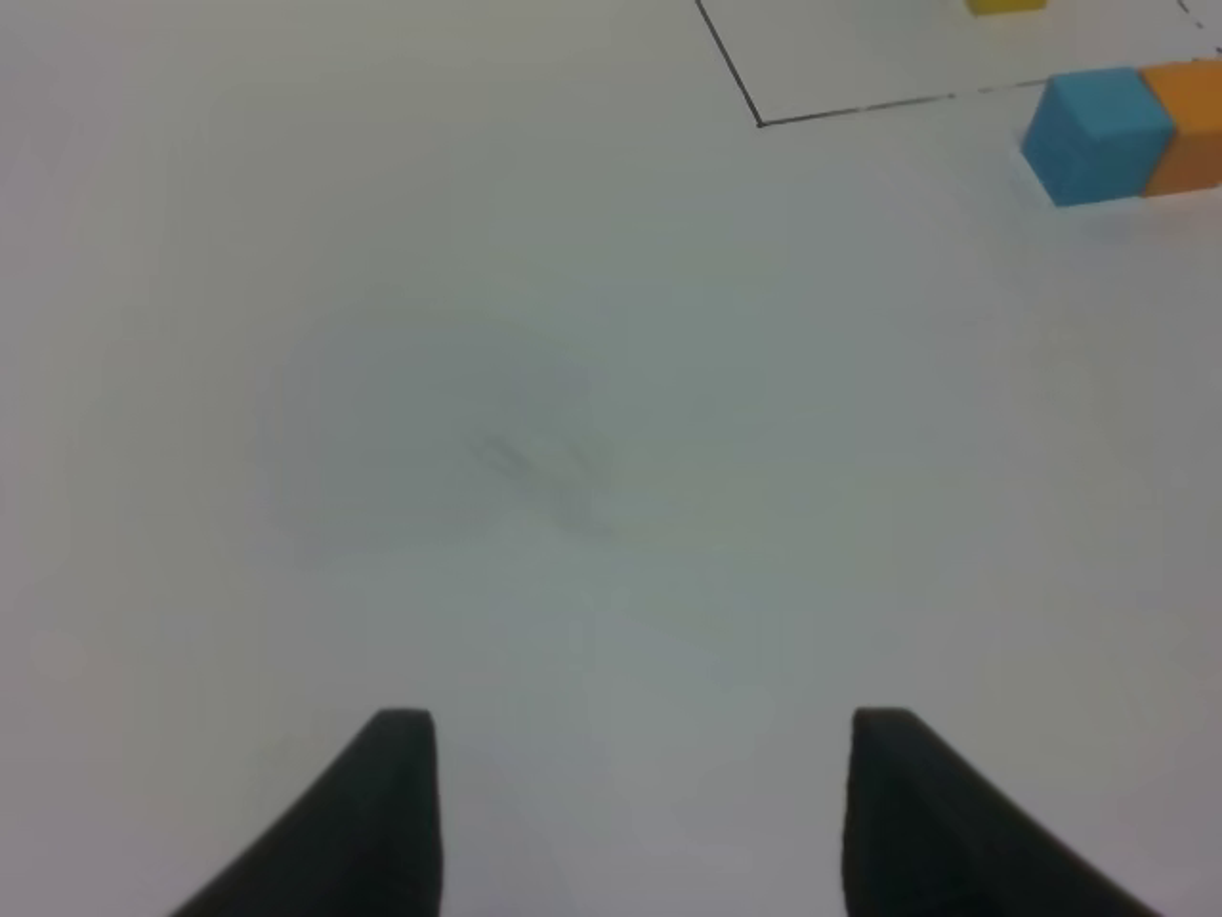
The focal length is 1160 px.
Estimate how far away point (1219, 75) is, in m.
0.501
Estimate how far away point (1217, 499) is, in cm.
42.2
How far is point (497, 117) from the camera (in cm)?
53.0
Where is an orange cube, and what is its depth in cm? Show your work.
Position in the image: (1186, 86)
Opposite edges: (1181, 64), (1185, 190)
Span in the image = sqrt((1185 - 1181)**2 + (190 - 64)**2) = 126 px
Physical span ~ 5.4 cm
Distance = focal length * physical span / span in the image = 1160 * 5.4 / 126 = 49.7 cm
